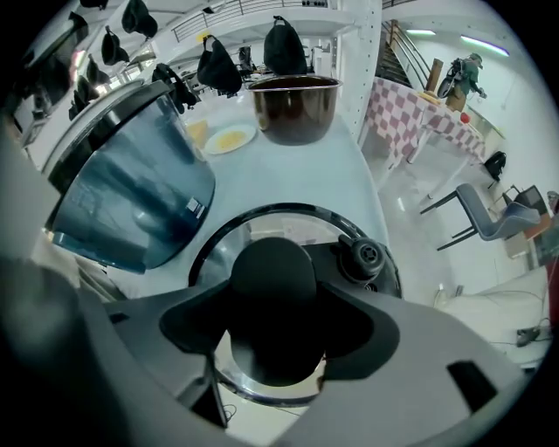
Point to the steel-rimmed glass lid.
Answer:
[244, 233]

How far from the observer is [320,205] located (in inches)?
8.01

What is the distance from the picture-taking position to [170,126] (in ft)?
0.377

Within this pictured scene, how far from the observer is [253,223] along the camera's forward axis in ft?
0.586

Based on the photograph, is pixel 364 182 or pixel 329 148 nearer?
pixel 364 182

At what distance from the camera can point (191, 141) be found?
0.167 m

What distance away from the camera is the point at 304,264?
9.6 centimetres

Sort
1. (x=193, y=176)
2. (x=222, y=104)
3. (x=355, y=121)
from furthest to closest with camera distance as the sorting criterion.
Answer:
(x=222, y=104)
(x=355, y=121)
(x=193, y=176)

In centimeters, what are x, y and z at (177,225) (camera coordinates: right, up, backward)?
(-13.2, -0.8, -15.0)

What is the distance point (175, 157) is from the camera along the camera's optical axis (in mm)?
130

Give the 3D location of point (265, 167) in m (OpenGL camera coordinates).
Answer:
(-0.025, 0.108, -0.258)

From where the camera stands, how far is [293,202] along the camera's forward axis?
0.629ft

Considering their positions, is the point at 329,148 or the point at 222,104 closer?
the point at 329,148

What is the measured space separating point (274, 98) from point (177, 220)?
0.828 ft

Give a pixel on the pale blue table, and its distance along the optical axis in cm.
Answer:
(323,174), 23.4 cm

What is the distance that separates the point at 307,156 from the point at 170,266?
0.334 metres

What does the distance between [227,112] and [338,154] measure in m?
0.611

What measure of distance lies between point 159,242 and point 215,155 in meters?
0.256

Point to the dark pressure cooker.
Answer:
(131,189)

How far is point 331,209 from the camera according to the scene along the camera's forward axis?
199mm
